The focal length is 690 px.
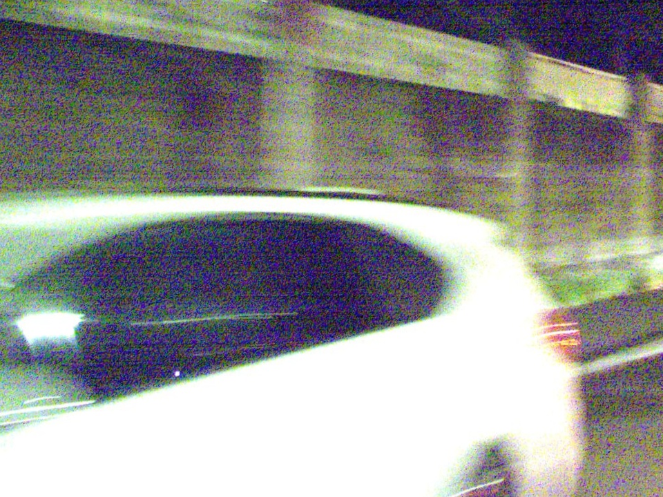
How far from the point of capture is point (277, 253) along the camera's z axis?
10.5 ft

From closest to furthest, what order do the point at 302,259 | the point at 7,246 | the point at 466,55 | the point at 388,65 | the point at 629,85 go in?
the point at 7,246
the point at 302,259
the point at 388,65
the point at 466,55
the point at 629,85

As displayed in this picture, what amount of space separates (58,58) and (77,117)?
460 mm

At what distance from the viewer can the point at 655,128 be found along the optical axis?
11714 millimetres

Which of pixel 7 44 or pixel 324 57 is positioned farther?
pixel 324 57

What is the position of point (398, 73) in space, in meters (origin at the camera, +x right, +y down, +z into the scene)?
(0.78, -1.95, 7.82)

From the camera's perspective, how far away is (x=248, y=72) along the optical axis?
6.40 metres

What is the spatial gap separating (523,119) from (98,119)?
5816 mm

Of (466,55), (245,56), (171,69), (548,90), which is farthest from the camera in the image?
(548,90)

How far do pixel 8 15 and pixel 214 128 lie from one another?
1854mm

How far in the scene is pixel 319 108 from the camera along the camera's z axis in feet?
22.8

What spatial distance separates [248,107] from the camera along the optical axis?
6.41 m

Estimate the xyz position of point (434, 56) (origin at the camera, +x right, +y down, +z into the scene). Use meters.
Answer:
(1.25, -2.24, 8.17)

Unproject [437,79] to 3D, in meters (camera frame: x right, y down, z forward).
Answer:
(1.29, -1.99, 8.24)

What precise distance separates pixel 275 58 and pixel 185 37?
3.15 feet

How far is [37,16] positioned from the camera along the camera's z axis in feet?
17.4

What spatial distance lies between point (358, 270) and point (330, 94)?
3688mm

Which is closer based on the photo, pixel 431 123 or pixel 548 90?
pixel 431 123

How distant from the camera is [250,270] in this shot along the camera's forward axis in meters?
3.35

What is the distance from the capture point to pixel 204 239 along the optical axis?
6.94 ft

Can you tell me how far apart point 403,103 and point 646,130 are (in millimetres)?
5934

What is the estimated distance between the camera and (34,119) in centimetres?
524

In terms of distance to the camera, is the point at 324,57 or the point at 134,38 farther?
the point at 324,57
